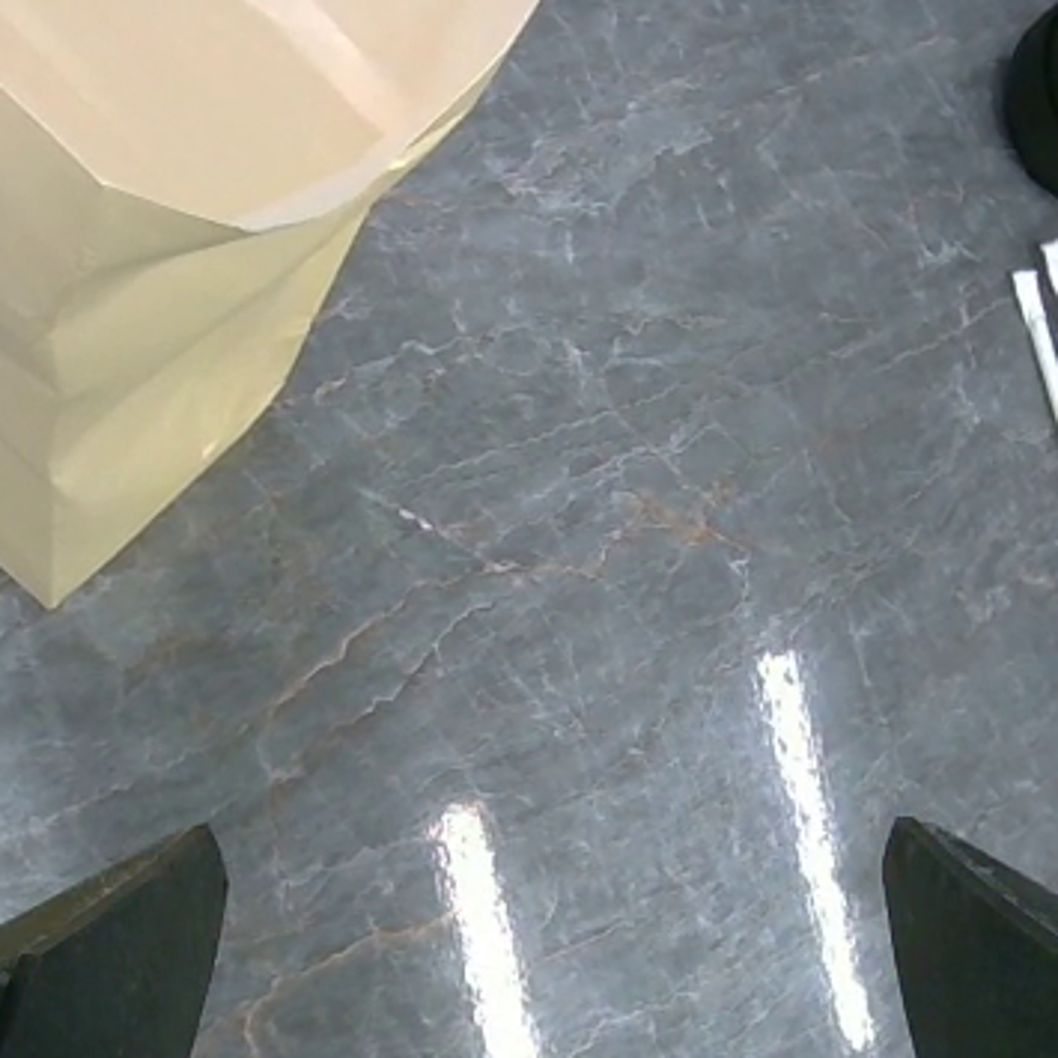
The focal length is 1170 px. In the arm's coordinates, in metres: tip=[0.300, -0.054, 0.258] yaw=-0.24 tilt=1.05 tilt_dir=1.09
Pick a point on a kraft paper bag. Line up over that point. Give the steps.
Kraft paper bag: at (31, 227)
Where the gripper would land: (271, 852)
Offset right in the picture ≈ -0.064 m
Offset up in the picture ≈ 0.068 m
Picture right, in the arm's axes = (cos(yaw), sin(yaw)) = (cos(-0.24), sin(-0.24)) = (0.971, -0.238)
Picture up, in the arm's axes = (-sin(yaw), cos(yaw)) = (0.238, 0.971)
Move = offset right × picture right + offset up × picture up = -0.064 × (0.971, -0.238) + 0.068 × (0.238, 0.971) = (-0.046, 0.081) m
New position = tip + move = (0.300, -0.054) + (-0.046, 0.081) = (0.254, 0.027) m
Distance to move = √((-0.046)² + 0.081²) = 0.093 m
Lined up to begin with (within 0.02 m)? 0.093 ≥ 0.02, so no
